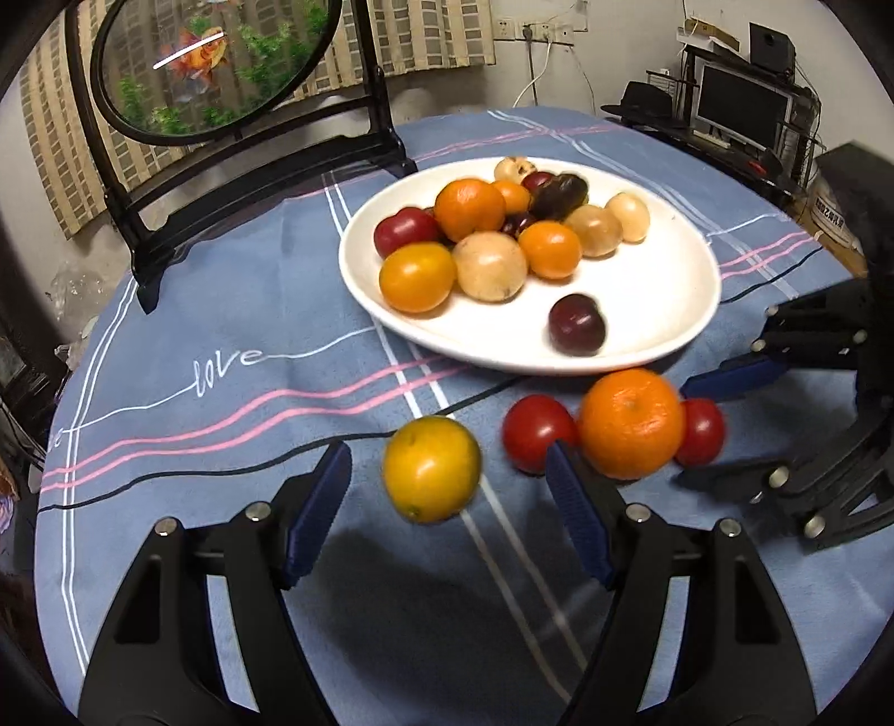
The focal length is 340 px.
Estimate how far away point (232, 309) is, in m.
0.229
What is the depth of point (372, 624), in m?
0.098
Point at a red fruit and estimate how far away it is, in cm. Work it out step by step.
Location: (538, 433)
Endpoints: (506, 458), (565, 406)
Size in the image = √((565 − 506)² + (458 − 406)²) = 79 px
True size ≈ 3.1 cm
Depth = focal length × true size ÷ size in the image = 340 × 3.1 ÷ 79 = 13.3 cm
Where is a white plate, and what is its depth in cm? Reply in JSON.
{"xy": [642, 313], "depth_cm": 18.0}
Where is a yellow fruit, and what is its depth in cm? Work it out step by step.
Location: (431, 468)
Endpoints: (384, 485), (481, 452)
Size in the image = √((481 − 384)² + (485 − 452)²) = 102 px
True size ≈ 3.6 cm
Depth = focal length × true size ÷ size in the image = 340 × 3.6 ÷ 102 = 12.0 cm
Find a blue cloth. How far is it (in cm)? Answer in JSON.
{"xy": [223, 313], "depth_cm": 22.8}
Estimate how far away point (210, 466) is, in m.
0.145
